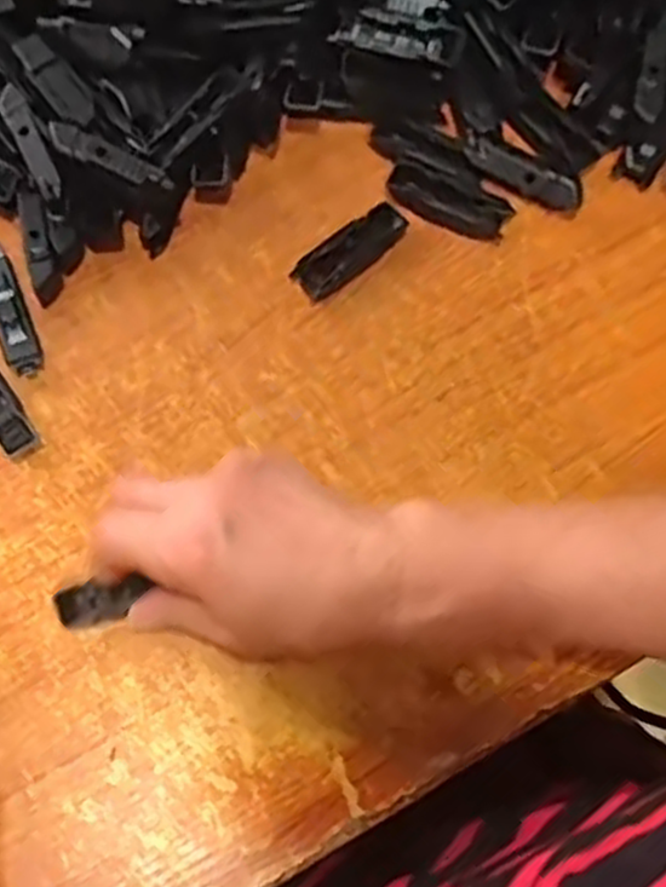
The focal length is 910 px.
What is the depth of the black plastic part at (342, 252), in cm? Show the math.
Edge pixels: (301, 290), (402, 213)
True span ~ 6.6 cm
Span in the image = sqrt((402 - 301)**2 + (290 - 213)**2) = 127 px
Distance = focal length * true span / span in the image = 910 * 6.6 / 127 = 47.3 cm
